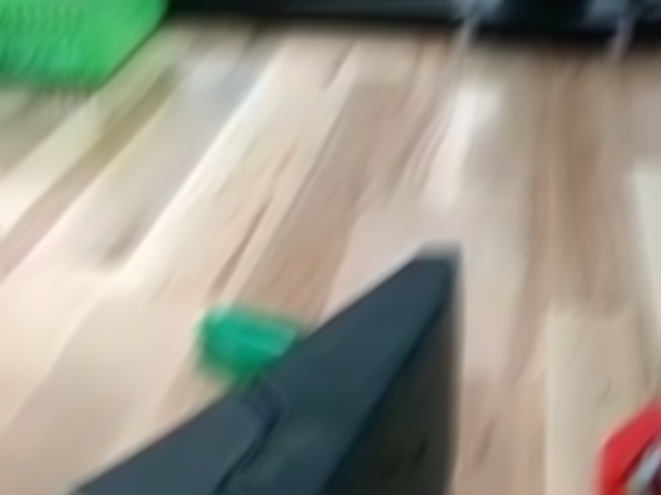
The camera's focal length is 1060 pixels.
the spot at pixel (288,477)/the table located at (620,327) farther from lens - The table located at (620,327)
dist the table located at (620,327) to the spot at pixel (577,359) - 2.9 centimetres
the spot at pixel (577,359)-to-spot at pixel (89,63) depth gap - 25.5 centimetres
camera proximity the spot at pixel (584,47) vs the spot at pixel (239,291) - The spot at pixel (239,291)
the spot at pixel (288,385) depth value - 7.9 centimetres
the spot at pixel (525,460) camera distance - 35.3 centimetres
